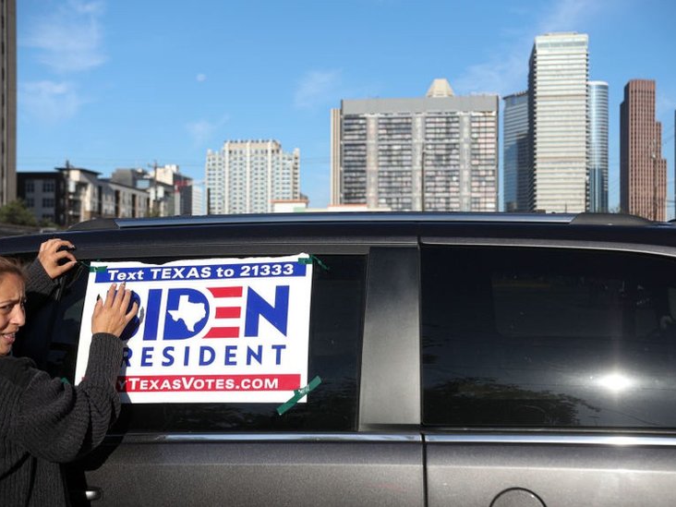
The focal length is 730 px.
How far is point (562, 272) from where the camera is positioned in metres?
2.02

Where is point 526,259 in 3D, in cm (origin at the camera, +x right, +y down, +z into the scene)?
(52, 2, 204)

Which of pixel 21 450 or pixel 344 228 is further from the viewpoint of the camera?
pixel 344 228

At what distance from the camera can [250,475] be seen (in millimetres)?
1845

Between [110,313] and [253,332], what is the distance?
39cm

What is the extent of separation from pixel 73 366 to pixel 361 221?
95 centimetres

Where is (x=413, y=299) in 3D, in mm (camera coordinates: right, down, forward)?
(201, 124, 1963)

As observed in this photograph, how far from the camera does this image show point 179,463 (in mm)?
1886

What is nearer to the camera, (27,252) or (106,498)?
(106,498)

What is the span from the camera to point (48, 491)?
1.80 metres

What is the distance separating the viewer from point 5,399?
173 centimetres

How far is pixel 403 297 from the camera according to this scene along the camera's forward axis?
1966 mm

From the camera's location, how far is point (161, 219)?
252 centimetres

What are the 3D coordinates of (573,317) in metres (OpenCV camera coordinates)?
(0.63, 0.17, 1.95)

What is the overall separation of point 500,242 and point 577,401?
1.56 ft

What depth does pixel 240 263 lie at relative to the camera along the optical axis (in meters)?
2.10

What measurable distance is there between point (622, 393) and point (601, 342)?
14cm

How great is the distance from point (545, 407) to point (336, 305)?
0.60 meters

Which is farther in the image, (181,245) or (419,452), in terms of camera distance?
(181,245)

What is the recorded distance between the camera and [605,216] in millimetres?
2240

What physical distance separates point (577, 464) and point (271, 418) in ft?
2.54
